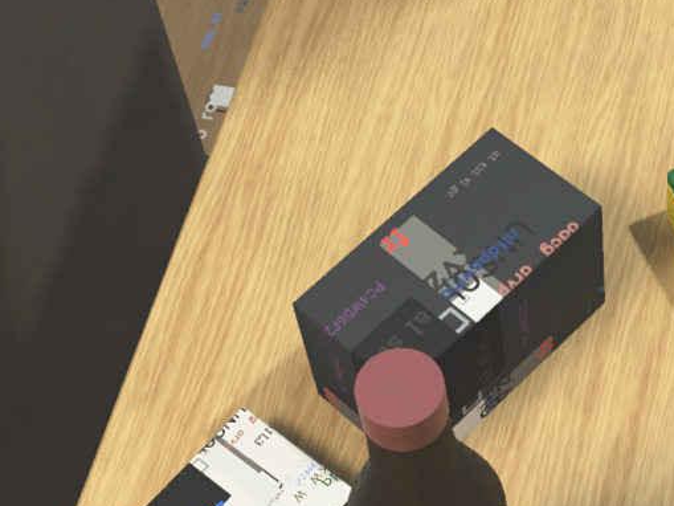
| the box @ <462, 282> depth from viewpoint (centimeters) | 83.1 |
| the bottle @ <420, 474> camera distance (centimeters) | 65.6 |
| depth margin pixel <337, 172> over pixel <540, 260> (centimeters) | 14.3 |
| camera depth of pixel <595, 273> (centimeters) | 88.2 |
| pixel <266, 77> depth (centimeters) | 101.5 |
| pixel <146, 494> z-depth (centimeters) | 88.8 |
